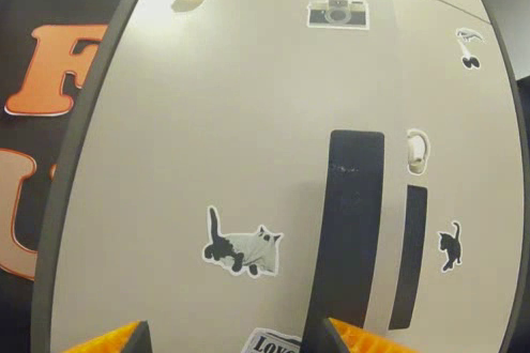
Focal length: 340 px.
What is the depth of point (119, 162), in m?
0.25
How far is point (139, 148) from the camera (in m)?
0.25
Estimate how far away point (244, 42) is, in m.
0.27
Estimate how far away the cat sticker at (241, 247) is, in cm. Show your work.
Physical size ≈ 5.4 cm
Edge pixels: (209, 235), (279, 261)
Apparent size = √((279 − 209)² + (261 − 235)²) = 75 px
Depth = focal length × physical size / apparent size = 340 × 5.4 / 75 = 24.5 cm
